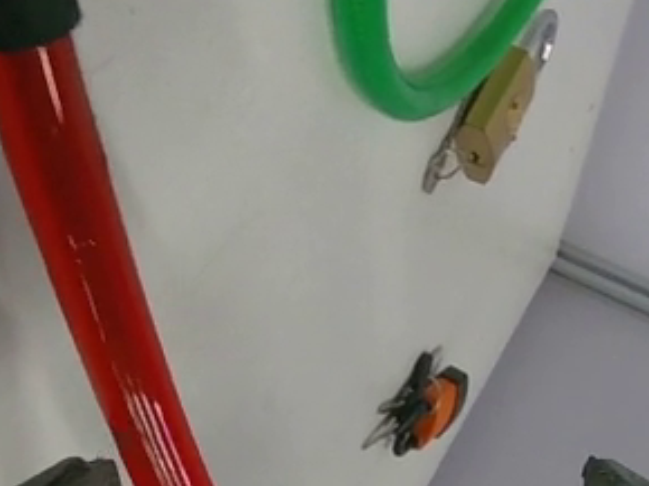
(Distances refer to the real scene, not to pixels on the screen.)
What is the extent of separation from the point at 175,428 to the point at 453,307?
0.407 m

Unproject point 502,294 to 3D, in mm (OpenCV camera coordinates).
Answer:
(139, 41, 683)

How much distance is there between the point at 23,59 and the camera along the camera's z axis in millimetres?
107

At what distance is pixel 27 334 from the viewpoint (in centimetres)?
16.0

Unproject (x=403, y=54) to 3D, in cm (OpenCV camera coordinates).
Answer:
(2.4, -5.6, 27.5)

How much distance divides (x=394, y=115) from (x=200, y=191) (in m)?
0.090

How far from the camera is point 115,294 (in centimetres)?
12.1

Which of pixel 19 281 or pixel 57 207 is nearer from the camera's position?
pixel 57 207

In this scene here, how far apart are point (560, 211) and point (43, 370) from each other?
654 mm

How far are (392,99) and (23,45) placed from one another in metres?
0.161

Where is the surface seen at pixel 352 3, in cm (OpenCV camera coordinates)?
(0.7, -5.5, 21.4)

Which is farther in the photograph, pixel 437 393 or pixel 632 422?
pixel 632 422

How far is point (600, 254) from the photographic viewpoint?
92.3cm

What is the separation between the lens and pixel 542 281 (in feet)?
2.875

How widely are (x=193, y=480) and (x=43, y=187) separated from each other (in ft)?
0.162

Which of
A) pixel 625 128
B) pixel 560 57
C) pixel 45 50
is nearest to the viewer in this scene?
pixel 45 50

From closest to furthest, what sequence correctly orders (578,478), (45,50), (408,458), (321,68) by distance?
(45,50) < (321,68) < (408,458) < (578,478)

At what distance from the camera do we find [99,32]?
0.148 m

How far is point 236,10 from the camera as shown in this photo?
181mm

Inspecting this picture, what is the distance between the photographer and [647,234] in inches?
33.88

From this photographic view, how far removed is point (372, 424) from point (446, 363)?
13.5 cm

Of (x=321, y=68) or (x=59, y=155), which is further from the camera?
(x=321, y=68)

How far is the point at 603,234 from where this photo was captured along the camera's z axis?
0.895 metres
